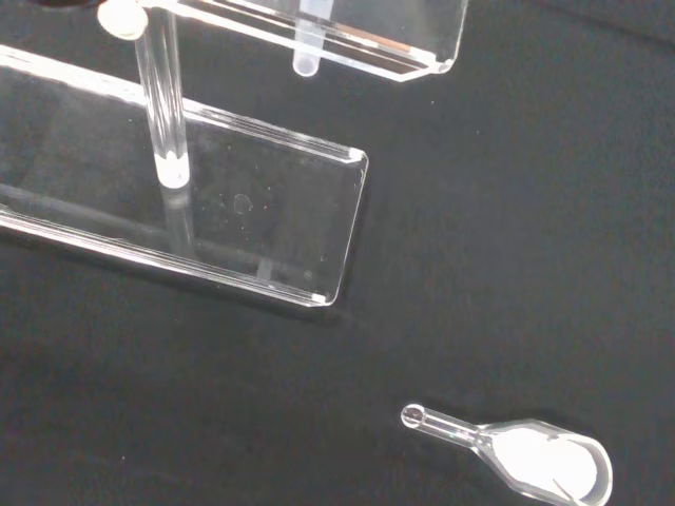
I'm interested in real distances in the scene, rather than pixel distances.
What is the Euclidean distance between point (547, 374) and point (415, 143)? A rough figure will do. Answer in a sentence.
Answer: The distance separating point (547, 374) and point (415, 143) is roughly 152 mm.
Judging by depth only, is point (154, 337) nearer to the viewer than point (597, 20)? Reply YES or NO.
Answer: YES
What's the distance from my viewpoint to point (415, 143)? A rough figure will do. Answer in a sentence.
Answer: The camera depth at point (415, 143) is 387 mm.
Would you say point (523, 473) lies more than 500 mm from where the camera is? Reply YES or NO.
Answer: NO
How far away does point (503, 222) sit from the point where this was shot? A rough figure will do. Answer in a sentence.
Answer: The estimated depth of point (503, 222) from the camera is 377 mm.
